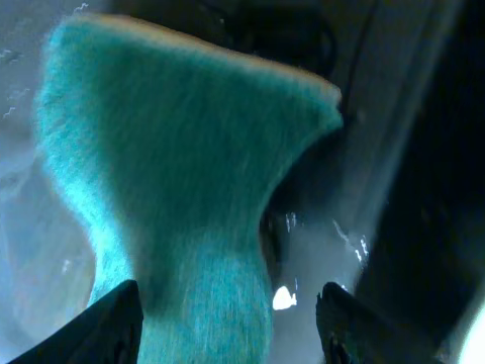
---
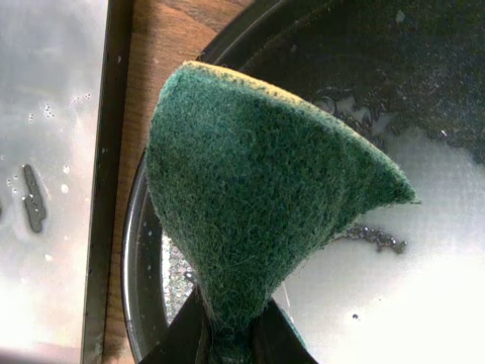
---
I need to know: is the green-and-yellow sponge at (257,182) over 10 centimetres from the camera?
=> nope
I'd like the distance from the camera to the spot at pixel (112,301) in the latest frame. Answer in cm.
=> approximately 19.2 centimetres
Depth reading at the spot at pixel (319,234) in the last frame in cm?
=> approximately 7.7 centimetres
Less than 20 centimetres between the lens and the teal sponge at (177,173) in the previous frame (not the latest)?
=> yep
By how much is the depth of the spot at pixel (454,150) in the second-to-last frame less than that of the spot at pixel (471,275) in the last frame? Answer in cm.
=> 8.0 centimetres
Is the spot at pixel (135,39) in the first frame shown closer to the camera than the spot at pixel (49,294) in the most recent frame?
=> yep
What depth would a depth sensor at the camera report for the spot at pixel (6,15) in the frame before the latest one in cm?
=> approximately 9.6 centimetres
